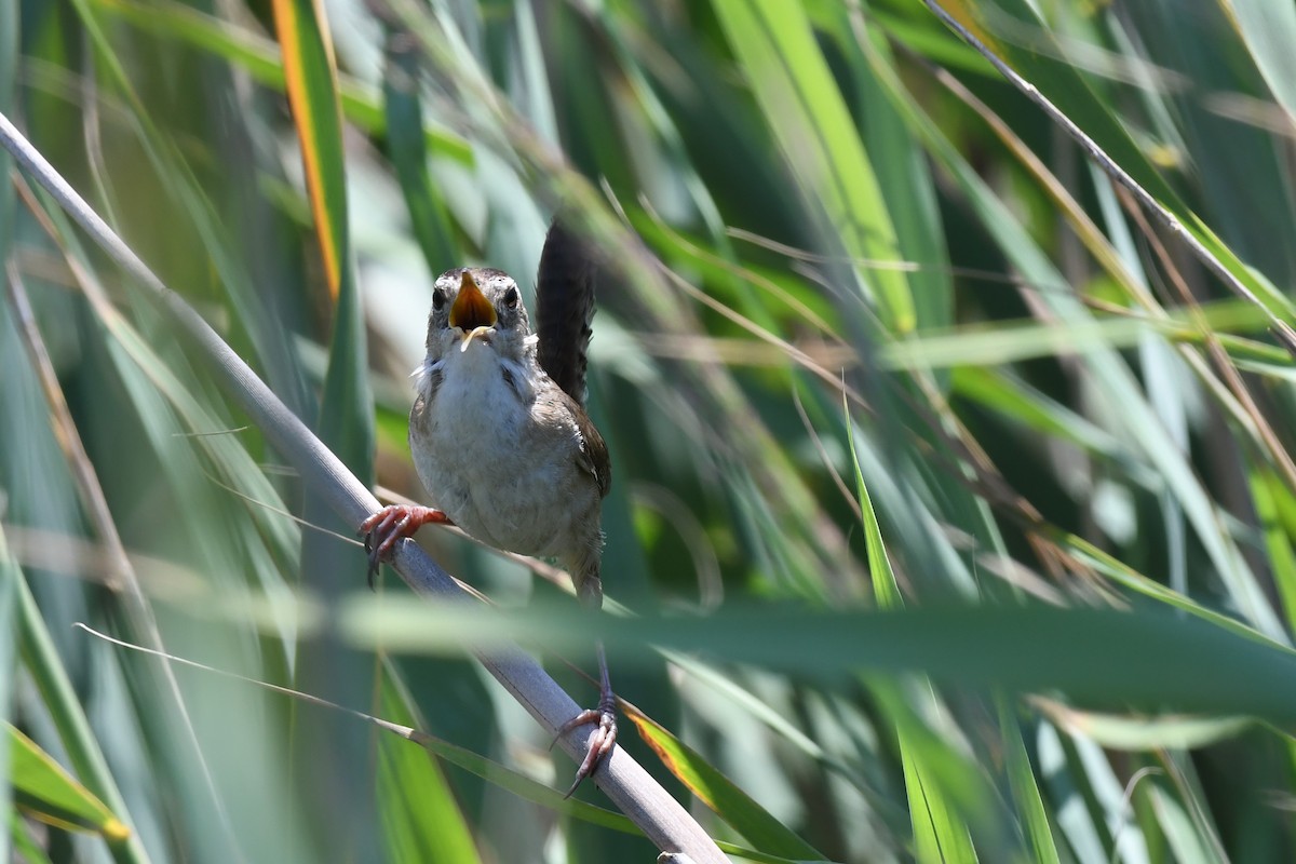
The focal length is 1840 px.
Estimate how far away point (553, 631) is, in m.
0.207
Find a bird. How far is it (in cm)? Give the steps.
Position in the image: (512, 433)
Edge pixels: (493, 270), (570, 794)
Size in pixels = √((570 − 493)² + (794 − 270)²) = 530 px
Physical size ≈ 10.8 cm
Depth = focal length × physical size / size in pixels = 1840 × 10.8 / 530 = 37.5 cm
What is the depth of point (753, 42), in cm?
35.1
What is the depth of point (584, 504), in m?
0.390
